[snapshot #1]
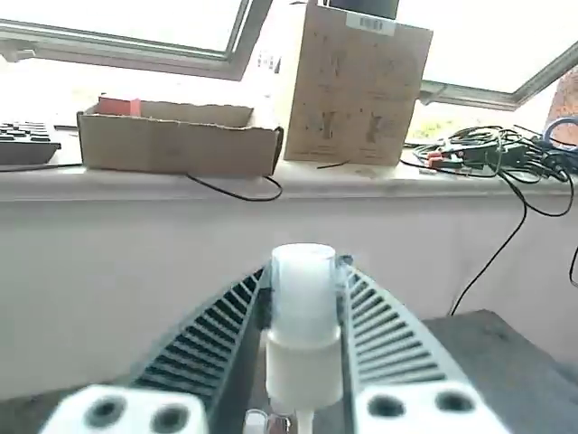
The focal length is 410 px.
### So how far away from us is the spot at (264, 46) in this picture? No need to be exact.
approximately 888 mm

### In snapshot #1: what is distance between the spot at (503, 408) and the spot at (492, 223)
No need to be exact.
approximately 281 mm

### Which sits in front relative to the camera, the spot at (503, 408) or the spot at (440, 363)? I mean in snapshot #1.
the spot at (440, 363)

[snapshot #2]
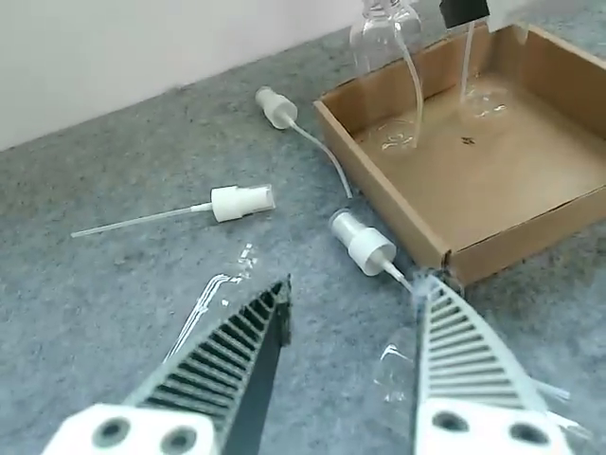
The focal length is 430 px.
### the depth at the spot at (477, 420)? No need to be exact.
approximately 74 mm

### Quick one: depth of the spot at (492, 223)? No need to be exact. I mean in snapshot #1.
approximately 672 mm

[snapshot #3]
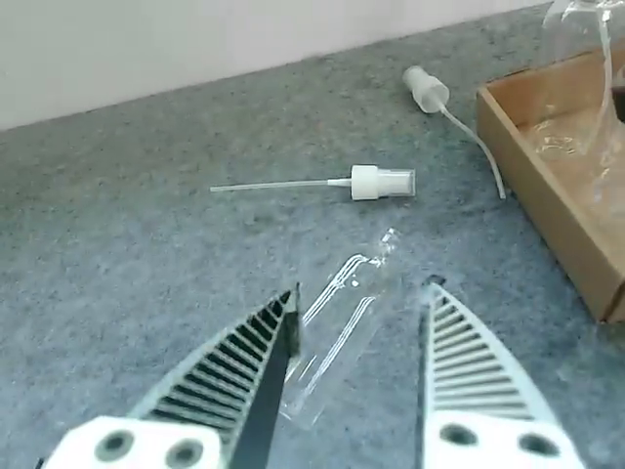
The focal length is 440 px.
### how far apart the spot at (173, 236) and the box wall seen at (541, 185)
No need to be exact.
approximately 236 mm

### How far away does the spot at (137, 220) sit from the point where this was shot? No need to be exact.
approximately 335 mm

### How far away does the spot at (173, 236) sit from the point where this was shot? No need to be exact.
approximately 315 mm

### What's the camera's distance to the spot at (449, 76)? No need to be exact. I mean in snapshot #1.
approximately 1105 mm

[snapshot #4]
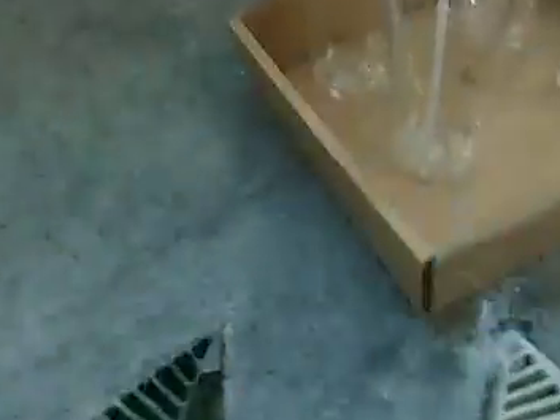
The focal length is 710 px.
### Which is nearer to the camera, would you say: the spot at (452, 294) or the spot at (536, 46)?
the spot at (452, 294)

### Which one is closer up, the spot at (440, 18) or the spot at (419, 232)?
the spot at (440, 18)

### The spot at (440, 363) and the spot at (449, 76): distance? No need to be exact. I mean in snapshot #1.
approximately 1169 mm

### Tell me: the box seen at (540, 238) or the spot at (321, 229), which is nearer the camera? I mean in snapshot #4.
the box seen at (540, 238)

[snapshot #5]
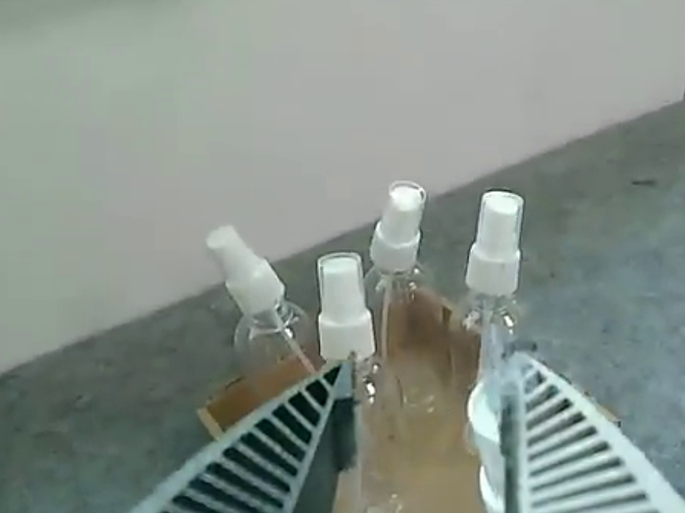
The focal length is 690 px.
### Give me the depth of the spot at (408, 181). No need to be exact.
approximately 565 mm

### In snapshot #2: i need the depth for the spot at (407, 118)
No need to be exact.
approximately 315 mm

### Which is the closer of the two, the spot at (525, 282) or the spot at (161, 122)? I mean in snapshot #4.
the spot at (525, 282)

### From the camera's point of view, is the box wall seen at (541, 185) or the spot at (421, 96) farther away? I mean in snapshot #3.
the spot at (421, 96)

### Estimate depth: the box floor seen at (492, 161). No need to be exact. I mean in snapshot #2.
approximately 274 mm

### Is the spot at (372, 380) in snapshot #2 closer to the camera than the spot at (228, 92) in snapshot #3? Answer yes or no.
yes

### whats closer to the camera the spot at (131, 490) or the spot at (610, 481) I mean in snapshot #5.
the spot at (610, 481)

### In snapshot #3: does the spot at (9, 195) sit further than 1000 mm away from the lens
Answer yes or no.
no

